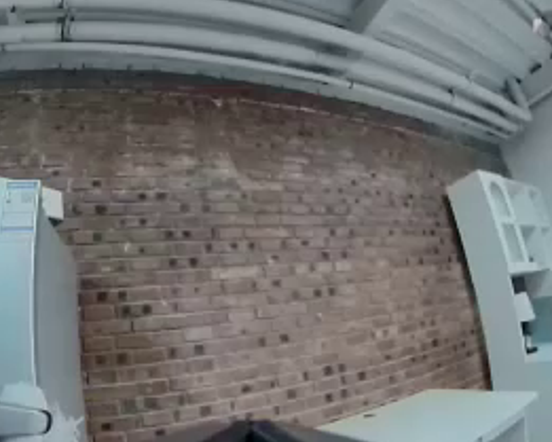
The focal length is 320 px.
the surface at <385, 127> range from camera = 7.0ft.
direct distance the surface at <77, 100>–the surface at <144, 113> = 1.1ft.
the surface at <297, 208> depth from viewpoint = 5.1ft.
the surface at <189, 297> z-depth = 3.9ft.
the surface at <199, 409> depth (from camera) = 3.4ft.
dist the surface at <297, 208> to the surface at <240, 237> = 1.1ft.
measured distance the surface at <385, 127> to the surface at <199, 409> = 6.6ft.
